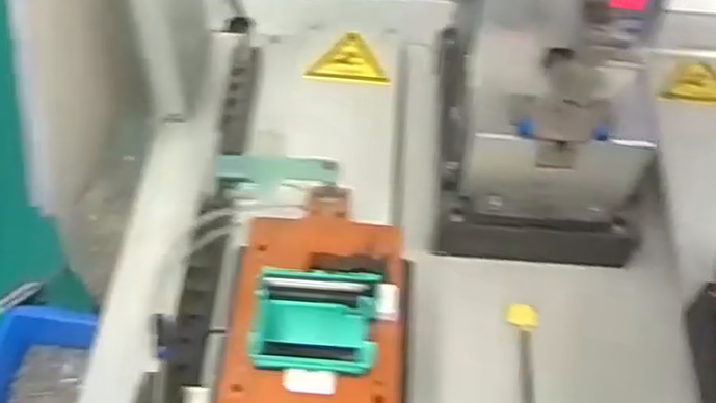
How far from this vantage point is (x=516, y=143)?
0.548 meters

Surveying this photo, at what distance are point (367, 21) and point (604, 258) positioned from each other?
12.89 inches

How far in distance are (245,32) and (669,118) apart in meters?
0.395

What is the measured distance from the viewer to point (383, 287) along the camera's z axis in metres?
0.465

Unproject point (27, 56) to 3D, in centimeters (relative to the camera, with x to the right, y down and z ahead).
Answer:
(-23.7, -10.2, 55.8)

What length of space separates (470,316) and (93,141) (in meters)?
0.363

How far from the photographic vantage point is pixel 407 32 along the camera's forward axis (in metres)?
0.764

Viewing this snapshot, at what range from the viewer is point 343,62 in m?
0.717

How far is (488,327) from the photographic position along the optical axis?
57.2 centimetres

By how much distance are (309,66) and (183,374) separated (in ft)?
1.054

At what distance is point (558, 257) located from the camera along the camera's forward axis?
0.605 m

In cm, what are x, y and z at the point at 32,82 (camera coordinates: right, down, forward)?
(-24.1, -8.7, 57.5)

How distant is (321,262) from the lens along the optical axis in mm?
491

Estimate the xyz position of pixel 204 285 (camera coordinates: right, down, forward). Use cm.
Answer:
(-11.1, 6.1, 55.5)

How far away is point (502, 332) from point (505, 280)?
5.0 cm

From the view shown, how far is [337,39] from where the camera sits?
0.739m

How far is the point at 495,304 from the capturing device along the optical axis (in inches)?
23.13
